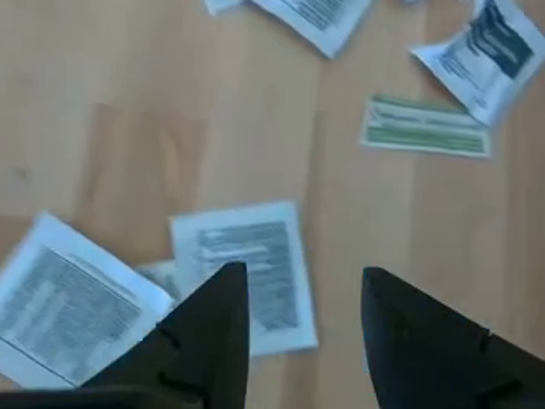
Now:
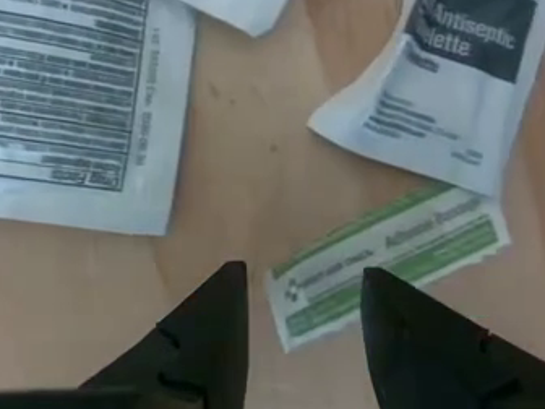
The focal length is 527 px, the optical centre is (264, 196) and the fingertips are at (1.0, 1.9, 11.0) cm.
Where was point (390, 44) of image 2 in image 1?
[459, 35]
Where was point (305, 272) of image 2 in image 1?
[384, 109]
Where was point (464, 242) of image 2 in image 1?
[465, 143]
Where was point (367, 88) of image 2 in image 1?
[442, 45]
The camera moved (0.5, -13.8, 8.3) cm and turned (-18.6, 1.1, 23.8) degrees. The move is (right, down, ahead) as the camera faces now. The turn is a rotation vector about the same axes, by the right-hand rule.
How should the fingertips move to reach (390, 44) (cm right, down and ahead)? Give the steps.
Match in image 1: (459, 35)
Lens distortion: small
Corrected for the turn = (459, 35) rotated by (18.6, -1.1, -23.8) degrees = (349, -257)
Parallax in y = -257 - 44 = -301 px
Pixels from centre = -257 - 196 = -453 px
Depth = (focal length * move down - pixels from centre * move ahead) / parallax = (527 * (-13.8) - (-453) * 8.3) / (-301) = (-7272.6 - (-3759.9)) / (-301) = -3512.7 / (-301) = 11.7 cm
Right of the camera = (x - centre x) * depth / focal length = (390 - 264) * 11.7 / 527 = 2.8 cm
Down from the camera = (y - centre y) * depth / focal length = (44 - 196) * 11.7 / 527 = -3.4 cm
Offset = (right, down, depth) - fingertips = (2.8, -3.4, 11.7) - (1.0, 1.9, 11.0) = (1.8, -5.3, 0.7) cm
Is that point where the fingertips would close? no
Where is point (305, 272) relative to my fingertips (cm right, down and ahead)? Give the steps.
Match in image 1: (384, 109)
Lens distortion: small
Corrected for the turn = (384, 109) rotated by (18.6, -1.1, -23.8) degrees = (299, -125)
Parallax in y = -125 - 272 = -397 px
Pixels from centre = -125 - 196 = -321 px
Depth = (focal length * move down - pixels from centre * move ahead) / parallax = (527 * (-13.8) - (-321) * 8.3) / (-397) = (-7272.6 - (-2664.3)) / (-397) = -4608.3 / (-397) = 11.6 cm
Right of the camera = (x - centre x) * depth / focal length = (305 - 264) * 11.6 / 527 = 0.9 cm
Down from the camera = (y - centre y) * depth / focal length = (272 - 196) * 11.6 / 527 = 1.7 cm
Offset = (right, down, depth) - fingertips = (0.9, 1.7, 11.6) - (1.0, 1.9, 11.0) = (-0.1, -0.2, 0.6) cm
Is that point where the fingertips would close? maybe
